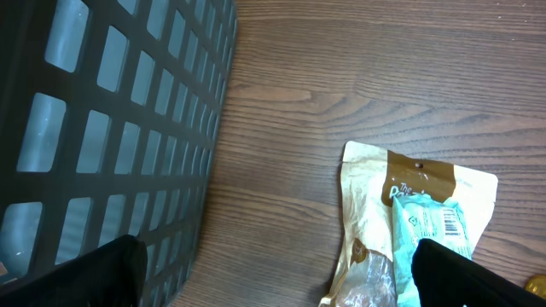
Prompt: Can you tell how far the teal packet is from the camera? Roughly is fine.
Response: About 0.25 m.

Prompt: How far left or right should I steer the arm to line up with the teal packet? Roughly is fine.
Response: Right: 0.14 m.

